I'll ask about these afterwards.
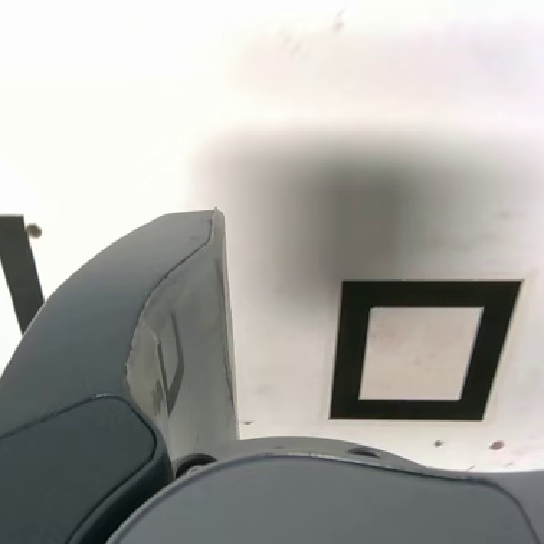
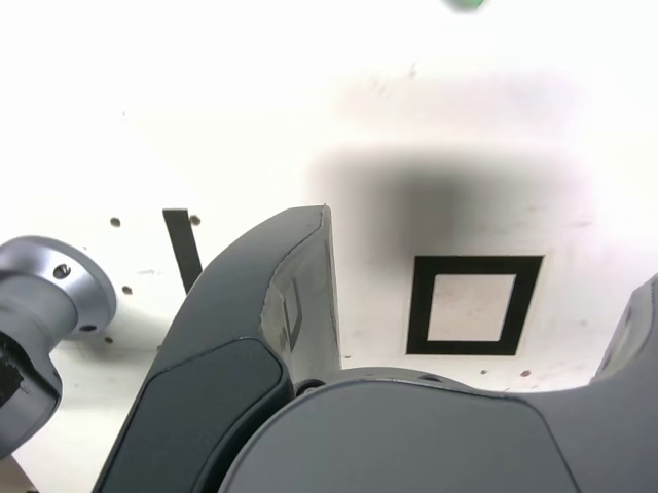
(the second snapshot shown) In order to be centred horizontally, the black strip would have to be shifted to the left.
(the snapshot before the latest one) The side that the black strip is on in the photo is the right.
